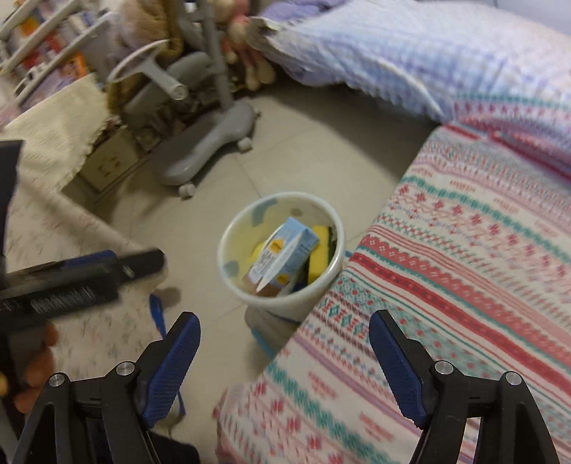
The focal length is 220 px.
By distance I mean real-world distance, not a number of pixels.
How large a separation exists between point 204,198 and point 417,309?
0.853 meters

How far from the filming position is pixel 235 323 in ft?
1.915

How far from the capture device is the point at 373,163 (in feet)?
2.369

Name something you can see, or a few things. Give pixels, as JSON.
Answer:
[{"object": "shelf", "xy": [43, 54]}]

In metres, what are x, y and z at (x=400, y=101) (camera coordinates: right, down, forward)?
(0.271, -0.328, 0.461)

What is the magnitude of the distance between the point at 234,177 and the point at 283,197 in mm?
582

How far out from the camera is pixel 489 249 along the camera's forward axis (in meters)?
0.201

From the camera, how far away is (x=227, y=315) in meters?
0.602

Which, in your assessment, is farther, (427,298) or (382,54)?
(382,54)

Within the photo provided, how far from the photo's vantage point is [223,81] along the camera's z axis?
0.889 m

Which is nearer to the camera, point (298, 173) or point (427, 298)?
point (427, 298)

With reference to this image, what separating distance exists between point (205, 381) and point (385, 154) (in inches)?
34.08

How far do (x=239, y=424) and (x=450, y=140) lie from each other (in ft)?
1.556

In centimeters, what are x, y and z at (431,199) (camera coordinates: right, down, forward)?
(18.3, -5.1, 26.1)

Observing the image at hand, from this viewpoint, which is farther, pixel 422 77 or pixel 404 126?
pixel 404 126

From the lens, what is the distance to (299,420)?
7.08 inches

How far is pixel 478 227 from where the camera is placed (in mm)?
218

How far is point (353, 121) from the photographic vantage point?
2.889 feet
